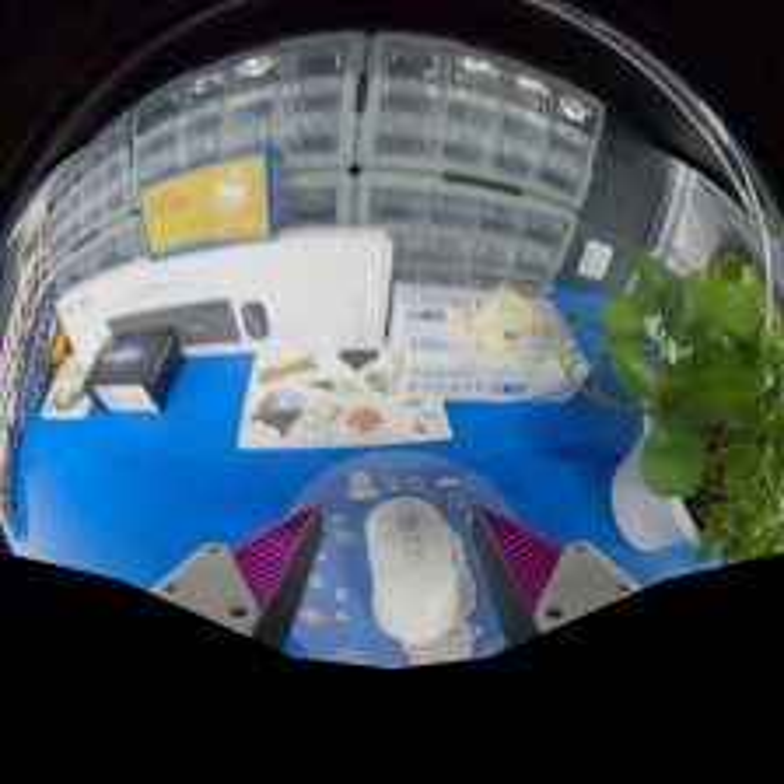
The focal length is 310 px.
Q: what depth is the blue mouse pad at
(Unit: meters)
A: Approx. 0.173 m.
